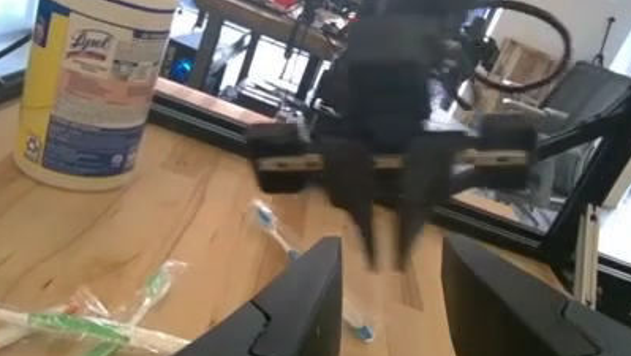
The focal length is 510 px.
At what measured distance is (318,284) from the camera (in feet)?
0.264

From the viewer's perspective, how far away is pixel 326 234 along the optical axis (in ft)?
1.887

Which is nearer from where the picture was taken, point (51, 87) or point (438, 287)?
point (51, 87)

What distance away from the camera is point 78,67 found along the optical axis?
1.405 feet

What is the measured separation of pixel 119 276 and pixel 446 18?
306 mm

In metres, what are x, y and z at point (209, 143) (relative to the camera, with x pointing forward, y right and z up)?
(0.681, -0.137, 0.046)

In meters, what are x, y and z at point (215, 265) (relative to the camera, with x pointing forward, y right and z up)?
(0.457, -0.086, -0.076)

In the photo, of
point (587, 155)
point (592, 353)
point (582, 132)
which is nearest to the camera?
point (592, 353)

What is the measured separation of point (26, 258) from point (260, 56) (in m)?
2.769

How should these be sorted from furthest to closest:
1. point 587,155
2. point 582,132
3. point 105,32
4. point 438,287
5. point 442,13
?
point 587,155 > point 582,132 > point 438,287 > point 105,32 > point 442,13

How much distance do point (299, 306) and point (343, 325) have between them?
0.388 meters

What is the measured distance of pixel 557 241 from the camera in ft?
2.300

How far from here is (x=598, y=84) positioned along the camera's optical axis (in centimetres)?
270.3

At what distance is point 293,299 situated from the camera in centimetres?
7.5

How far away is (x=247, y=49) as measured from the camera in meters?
2.855

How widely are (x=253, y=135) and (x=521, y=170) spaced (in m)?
0.170

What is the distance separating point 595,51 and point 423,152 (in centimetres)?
467.0

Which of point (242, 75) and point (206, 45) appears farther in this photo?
point (242, 75)

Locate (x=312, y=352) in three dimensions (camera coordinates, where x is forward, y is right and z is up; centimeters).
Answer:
(6.6, 0.0, -2.2)

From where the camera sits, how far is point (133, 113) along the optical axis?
47.1 centimetres

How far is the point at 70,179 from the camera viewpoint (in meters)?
0.472

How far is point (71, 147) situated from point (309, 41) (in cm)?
150.1

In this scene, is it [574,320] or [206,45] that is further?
[206,45]
